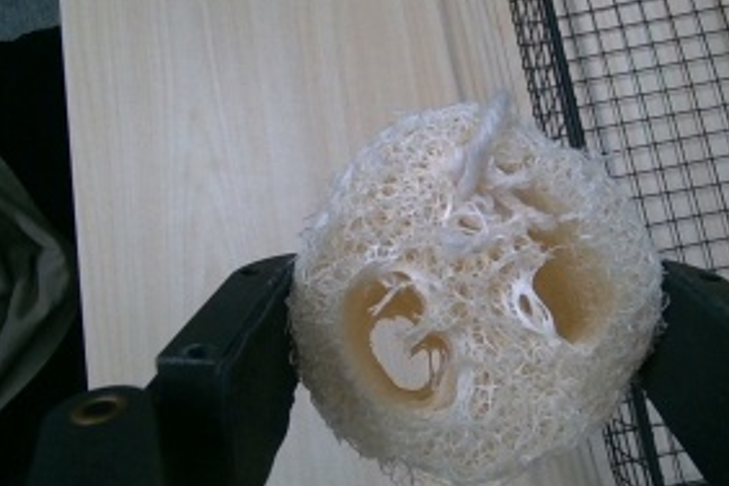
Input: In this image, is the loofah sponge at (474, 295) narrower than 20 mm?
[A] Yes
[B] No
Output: B
